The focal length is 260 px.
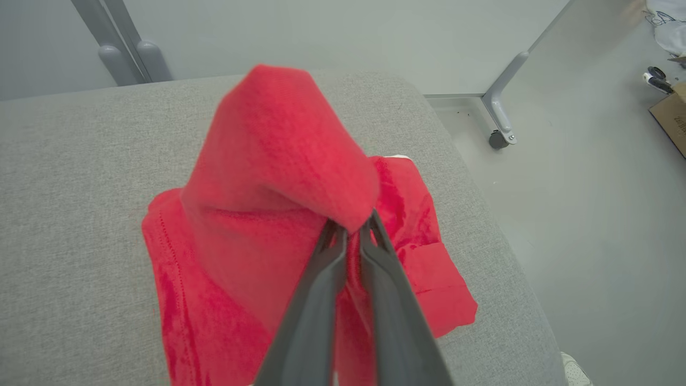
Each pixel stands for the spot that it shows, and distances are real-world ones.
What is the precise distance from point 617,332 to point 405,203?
2.931 ft

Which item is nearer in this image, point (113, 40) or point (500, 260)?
point (500, 260)

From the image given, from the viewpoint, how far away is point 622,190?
3.007ft

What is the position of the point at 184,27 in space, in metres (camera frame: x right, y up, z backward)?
(-0.301, 0.311, -0.496)

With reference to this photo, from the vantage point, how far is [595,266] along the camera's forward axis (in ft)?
2.499

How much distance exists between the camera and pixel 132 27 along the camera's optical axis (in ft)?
1.535

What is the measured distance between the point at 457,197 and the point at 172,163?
307 mm

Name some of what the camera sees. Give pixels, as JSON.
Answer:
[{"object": "folded red shirt", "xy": [267, 160]}]

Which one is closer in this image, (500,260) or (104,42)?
(500,260)

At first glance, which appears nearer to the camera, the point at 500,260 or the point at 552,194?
the point at 500,260

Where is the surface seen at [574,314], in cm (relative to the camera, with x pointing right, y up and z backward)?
(61.8, -33.1, -67.8)

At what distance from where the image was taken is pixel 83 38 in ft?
1.487

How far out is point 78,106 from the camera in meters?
0.281

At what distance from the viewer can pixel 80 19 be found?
16.79 inches

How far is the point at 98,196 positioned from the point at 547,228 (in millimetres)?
1021

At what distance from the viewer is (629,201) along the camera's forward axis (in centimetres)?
89.5

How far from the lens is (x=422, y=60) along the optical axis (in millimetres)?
742

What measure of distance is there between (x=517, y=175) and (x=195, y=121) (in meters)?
0.946
